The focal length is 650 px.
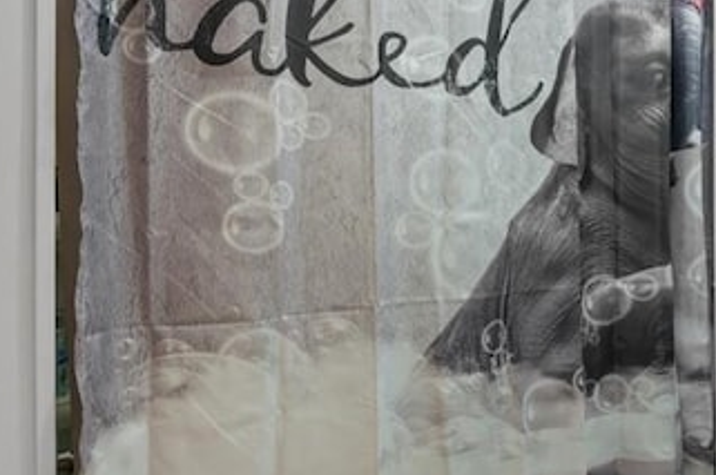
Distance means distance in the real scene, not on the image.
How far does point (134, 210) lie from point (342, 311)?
0.36 m

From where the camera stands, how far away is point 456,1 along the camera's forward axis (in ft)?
3.94

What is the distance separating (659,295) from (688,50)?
58 cm

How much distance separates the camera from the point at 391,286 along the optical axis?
117 cm

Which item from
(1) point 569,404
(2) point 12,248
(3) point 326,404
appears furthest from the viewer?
(1) point 569,404

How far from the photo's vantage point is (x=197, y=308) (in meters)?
1.02

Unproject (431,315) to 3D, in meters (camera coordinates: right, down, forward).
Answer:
(0.14, 0.14, 1.21)

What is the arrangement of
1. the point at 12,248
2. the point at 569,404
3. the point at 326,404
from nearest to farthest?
1. the point at 12,248
2. the point at 326,404
3. the point at 569,404

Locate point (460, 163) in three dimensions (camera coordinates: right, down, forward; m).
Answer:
(0.20, -0.14, 1.22)

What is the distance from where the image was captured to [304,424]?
1.10 m

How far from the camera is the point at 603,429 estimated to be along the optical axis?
1425mm

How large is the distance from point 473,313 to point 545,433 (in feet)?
1.04

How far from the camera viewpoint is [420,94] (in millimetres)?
1168

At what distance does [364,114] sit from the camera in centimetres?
112

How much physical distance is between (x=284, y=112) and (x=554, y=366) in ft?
2.49

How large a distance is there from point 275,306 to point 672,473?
3.43 ft

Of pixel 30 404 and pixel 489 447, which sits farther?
pixel 489 447

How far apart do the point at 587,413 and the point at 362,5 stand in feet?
3.20

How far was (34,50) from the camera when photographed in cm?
93

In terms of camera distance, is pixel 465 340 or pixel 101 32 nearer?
pixel 101 32

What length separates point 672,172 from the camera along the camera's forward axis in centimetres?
150

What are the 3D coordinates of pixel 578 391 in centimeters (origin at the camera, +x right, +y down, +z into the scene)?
(47, 32, 135)
